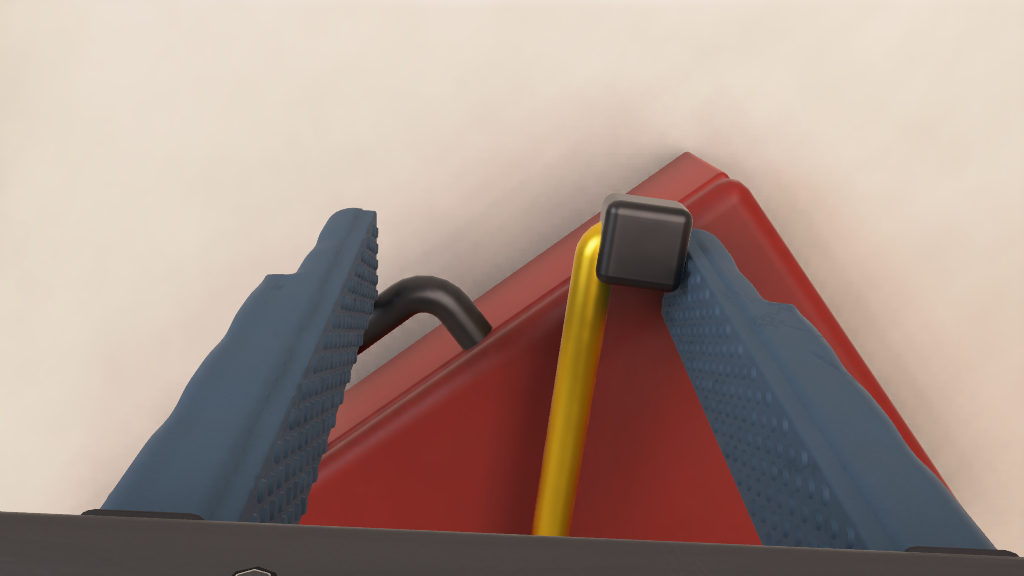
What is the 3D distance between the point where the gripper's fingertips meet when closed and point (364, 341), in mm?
46

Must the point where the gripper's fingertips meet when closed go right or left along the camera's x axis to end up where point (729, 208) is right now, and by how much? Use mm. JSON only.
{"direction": "right", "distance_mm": 53}

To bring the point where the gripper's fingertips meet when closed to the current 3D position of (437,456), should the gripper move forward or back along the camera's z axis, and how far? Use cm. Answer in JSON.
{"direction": "forward", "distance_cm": 2.1}

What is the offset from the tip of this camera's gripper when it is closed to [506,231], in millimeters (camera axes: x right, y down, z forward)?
(-5, -14, 80)

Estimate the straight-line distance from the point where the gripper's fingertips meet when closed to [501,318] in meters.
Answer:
0.037

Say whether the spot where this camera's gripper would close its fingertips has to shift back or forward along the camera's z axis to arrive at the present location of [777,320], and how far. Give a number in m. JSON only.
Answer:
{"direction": "back", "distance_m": 0.053}

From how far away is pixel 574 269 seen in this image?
0.191m

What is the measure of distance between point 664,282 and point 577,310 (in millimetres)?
21

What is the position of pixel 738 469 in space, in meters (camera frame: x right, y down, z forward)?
(0.040, 0.032, 0.144)

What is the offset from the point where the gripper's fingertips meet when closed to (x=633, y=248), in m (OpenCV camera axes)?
(0.025, -0.003, -0.025)

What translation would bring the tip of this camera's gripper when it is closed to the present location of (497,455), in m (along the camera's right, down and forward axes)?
(-0.007, 0.054, 0.020)

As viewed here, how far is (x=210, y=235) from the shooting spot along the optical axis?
0.292 meters

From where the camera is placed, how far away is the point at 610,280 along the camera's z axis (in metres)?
0.185

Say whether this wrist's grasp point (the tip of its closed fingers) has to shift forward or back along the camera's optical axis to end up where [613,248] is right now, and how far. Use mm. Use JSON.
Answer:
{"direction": "back", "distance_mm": 25}

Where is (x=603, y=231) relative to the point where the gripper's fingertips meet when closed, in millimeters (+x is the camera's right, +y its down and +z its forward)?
(18, -6, -24)

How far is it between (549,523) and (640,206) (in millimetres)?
84

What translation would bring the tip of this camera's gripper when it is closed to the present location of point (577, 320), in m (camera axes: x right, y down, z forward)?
(0.013, 0.014, -0.017)

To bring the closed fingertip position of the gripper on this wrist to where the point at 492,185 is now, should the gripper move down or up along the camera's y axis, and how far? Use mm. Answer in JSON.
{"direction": "up", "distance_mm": 30}

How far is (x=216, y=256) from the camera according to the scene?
0.294m
